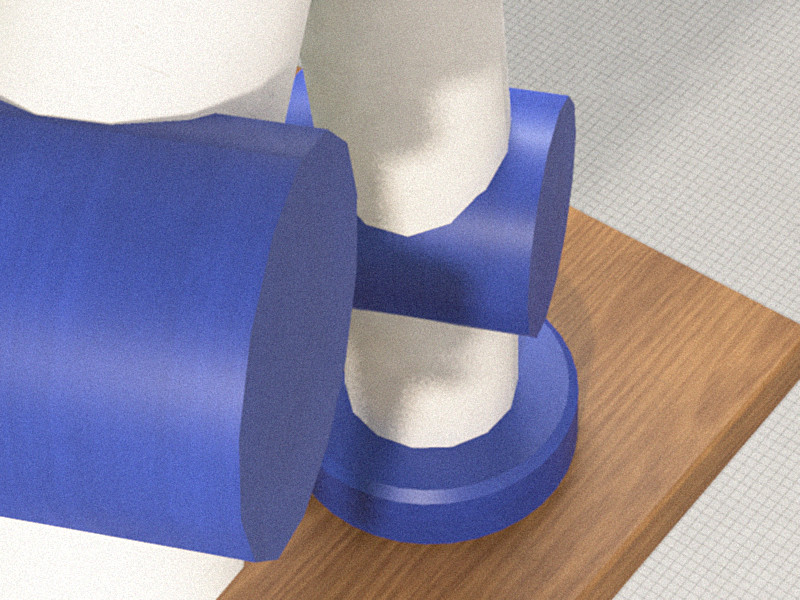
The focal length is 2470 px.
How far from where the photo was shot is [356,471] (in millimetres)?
997

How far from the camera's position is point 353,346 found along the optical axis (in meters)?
0.982

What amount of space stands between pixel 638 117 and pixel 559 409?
1.508 m

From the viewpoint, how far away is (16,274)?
48.7cm

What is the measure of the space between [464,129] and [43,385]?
15.30 inches

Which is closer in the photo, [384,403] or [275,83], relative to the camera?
[275,83]

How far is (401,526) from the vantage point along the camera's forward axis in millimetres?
1003

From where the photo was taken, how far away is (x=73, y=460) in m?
0.494

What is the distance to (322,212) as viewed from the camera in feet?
1.711

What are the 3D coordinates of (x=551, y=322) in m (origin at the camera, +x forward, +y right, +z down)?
(1.092, 0.067, 0.010)

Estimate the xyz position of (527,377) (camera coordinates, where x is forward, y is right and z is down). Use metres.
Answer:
(1.026, 0.053, 0.032)

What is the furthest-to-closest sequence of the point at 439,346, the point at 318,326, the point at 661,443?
the point at 661,443 → the point at 439,346 → the point at 318,326

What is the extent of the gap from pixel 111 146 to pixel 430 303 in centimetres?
42.7

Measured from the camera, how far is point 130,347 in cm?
48.2

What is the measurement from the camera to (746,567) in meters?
2.123

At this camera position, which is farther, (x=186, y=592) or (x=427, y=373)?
(x=427, y=373)

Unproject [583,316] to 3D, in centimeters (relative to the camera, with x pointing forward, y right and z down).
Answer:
(109.4, 8.1, 0.7)

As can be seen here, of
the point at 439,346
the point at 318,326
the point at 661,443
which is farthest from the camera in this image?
the point at 661,443

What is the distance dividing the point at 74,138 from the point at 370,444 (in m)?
0.515

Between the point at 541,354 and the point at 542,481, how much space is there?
0.057 m

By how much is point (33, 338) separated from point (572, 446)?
22.24 inches

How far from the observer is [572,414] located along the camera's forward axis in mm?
1017

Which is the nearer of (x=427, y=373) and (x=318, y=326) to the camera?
(x=318, y=326)
